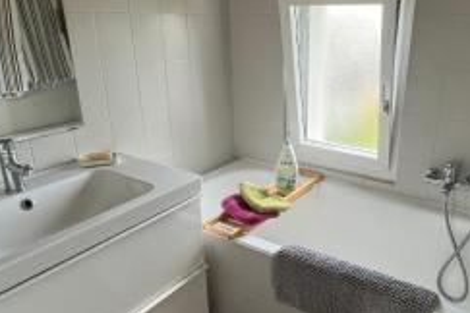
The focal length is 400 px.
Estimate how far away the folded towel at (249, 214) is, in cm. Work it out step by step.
Opposite edges: (223, 199), (267, 220)
True size ≈ 20.9 cm
Size in the image = √((267 - 223)² + (220 - 199)²) = 49 px
Distance from the camera = focal length · true size / size in the image = 400 · 20.9 / 49 = 170.6 cm
